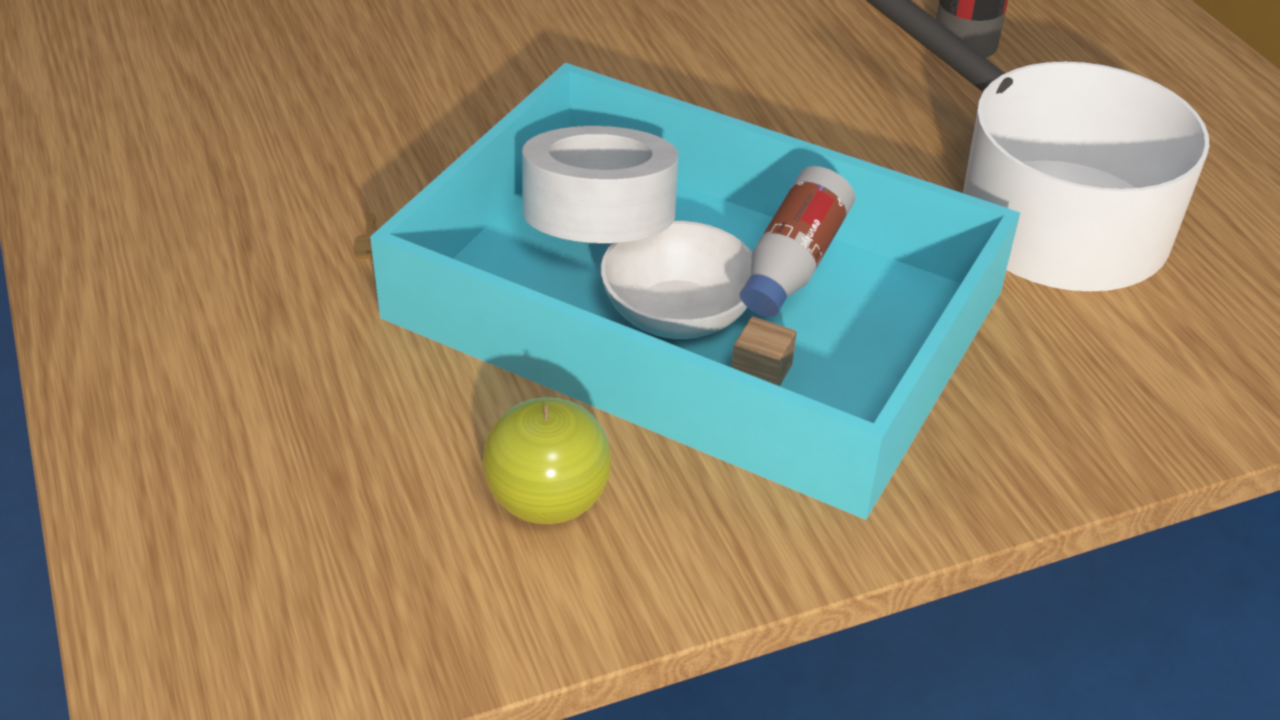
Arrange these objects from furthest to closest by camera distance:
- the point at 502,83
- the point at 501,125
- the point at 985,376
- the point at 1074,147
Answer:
the point at 502,83
the point at 1074,147
the point at 501,125
the point at 985,376

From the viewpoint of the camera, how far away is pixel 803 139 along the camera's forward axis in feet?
4.19

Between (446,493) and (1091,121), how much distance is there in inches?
24.23

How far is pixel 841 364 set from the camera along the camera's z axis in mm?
1072

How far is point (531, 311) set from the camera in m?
1.01

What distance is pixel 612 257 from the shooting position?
1.10 metres

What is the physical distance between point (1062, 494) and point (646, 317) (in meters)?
0.30

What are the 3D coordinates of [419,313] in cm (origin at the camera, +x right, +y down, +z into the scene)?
(-15.6, -3.3, 107.3)

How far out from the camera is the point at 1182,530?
2187 millimetres

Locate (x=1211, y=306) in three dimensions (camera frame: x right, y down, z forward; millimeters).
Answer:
(426, -40, 1133)

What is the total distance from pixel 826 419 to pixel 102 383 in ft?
1.63

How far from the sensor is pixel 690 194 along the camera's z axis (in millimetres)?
1212

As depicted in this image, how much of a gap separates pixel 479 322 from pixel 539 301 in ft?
0.20

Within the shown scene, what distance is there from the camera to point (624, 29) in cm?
139.9

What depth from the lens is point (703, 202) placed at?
47.44 inches

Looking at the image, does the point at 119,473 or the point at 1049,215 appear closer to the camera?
the point at 119,473

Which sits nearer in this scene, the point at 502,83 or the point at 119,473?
the point at 119,473
